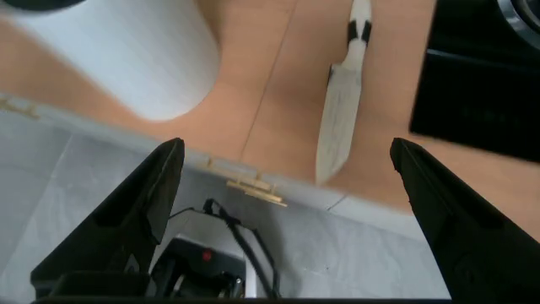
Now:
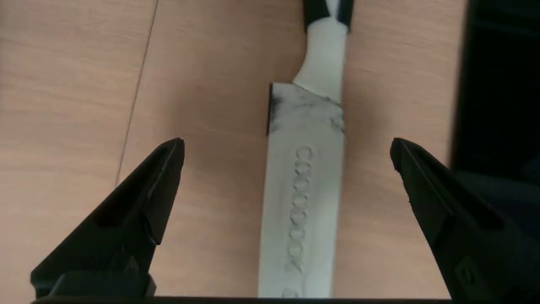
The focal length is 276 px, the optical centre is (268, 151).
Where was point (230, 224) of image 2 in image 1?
[301, 132]
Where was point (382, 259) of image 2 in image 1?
[378, 159]
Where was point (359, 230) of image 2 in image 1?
[366, 143]
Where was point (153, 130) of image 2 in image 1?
[271, 87]
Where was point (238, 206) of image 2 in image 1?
[306, 124]
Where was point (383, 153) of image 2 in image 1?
[382, 107]
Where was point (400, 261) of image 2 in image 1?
[387, 162]
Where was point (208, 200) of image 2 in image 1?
[292, 121]
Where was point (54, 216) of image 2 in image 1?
[224, 120]
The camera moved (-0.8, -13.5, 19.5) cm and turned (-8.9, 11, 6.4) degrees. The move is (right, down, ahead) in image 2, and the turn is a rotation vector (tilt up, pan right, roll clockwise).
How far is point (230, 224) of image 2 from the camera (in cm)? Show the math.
Same point in image 1: (301, 132)
Lens distortion: small
Corrected for the turn = (301, 132) rotated by (8.9, -11, -6.4) degrees = (243, 88)
Parallax in y = 88 - 224 = -136 px
Pixels from centre = 88 - 151 = -63 px
Depth = (focal length · move down - pixels from centre · move ahead) / parallax = (276 · (-13.5) - (-63) · 19.5) / (-136) = (-3726 - (-1228.5)) / (-136) = -2497.5 / (-136) = 18.4 cm
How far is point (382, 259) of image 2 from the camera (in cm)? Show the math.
Same point in image 1: (378, 159)
Lens distortion: small
Corrected for the turn = (378, 159) rotated by (8.9, -11, -6.4) degrees = (319, 108)
Parallax in y = 108 - 259 = -151 px
Pixels from centre = 108 - 151 = -43 px
Depth = (focal length · move down - pixels from centre · move ahead) / parallax = (276 · (-13.5) - (-43) · 19.5) / (-151) = (-3726 - (-838.5)) / (-151) = -2887.5 / (-151) = 19.1 cm
